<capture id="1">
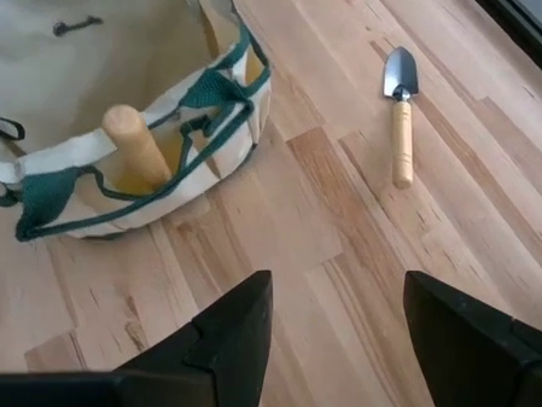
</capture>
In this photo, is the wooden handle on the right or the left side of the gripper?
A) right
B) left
B
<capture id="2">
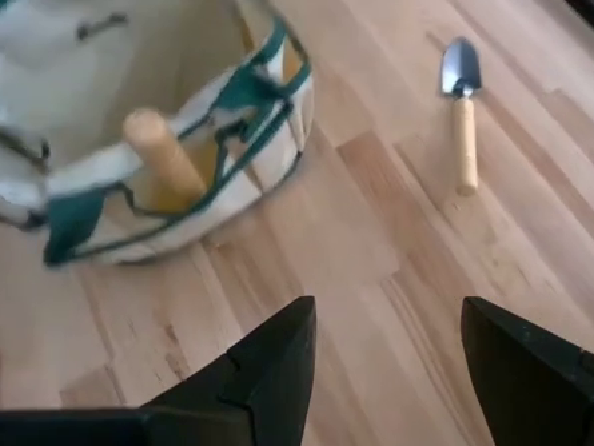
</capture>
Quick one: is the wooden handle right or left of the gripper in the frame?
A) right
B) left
A
